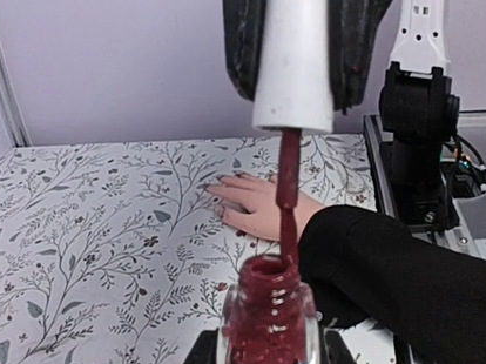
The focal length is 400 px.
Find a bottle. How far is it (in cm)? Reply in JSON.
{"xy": [267, 344], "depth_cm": 7.0}
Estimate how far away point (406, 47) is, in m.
0.393
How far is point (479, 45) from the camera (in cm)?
59.1
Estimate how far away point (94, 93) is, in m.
0.718
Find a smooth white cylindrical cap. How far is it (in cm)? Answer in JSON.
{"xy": [292, 91], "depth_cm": 7.4}
